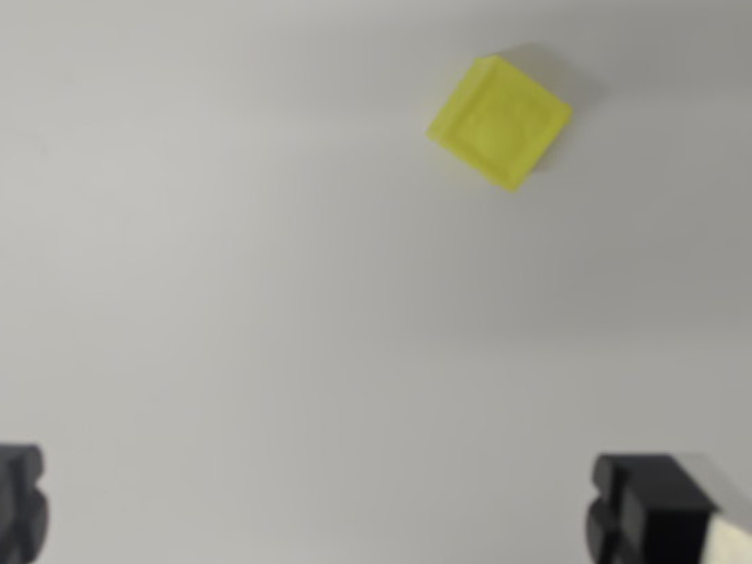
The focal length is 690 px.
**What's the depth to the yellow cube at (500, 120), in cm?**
38.2 cm

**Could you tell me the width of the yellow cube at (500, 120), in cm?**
5.9 cm

